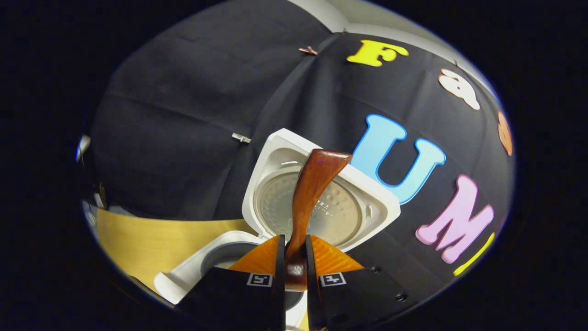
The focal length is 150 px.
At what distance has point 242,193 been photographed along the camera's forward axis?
68.3 centimetres

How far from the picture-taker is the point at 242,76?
58.1 cm

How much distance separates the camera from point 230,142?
2.209 feet

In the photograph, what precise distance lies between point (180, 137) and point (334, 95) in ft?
2.49

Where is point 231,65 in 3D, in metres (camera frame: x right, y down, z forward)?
(-0.323, -0.604, 0.524)

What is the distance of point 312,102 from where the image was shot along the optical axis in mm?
524

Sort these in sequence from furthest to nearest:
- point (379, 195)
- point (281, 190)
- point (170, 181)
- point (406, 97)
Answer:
point (170, 181) → point (406, 97) → point (281, 190) → point (379, 195)

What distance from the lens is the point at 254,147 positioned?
25.03 inches

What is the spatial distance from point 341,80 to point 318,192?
0.60 metres

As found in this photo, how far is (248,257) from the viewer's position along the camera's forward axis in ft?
0.28

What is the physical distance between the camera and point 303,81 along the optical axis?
0.53 m

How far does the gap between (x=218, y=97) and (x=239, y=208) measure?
659 mm

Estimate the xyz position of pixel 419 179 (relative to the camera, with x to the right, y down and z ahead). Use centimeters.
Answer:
(42.5, 4.0, 36.9)

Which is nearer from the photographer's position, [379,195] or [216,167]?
[379,195]

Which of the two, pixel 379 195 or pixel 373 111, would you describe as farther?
pixel 373 111

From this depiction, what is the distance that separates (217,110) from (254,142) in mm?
306

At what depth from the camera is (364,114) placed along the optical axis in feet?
1.52

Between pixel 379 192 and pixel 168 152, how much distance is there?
2.877 feet

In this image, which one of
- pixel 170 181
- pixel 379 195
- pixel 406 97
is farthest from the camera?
pixel 170 181

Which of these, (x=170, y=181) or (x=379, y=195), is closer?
(x=379, y=195)

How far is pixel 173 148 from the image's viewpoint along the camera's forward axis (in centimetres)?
57.4

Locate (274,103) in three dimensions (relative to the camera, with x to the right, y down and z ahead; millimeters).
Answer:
(-85, -325, 582)

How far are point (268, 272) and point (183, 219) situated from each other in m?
0.93
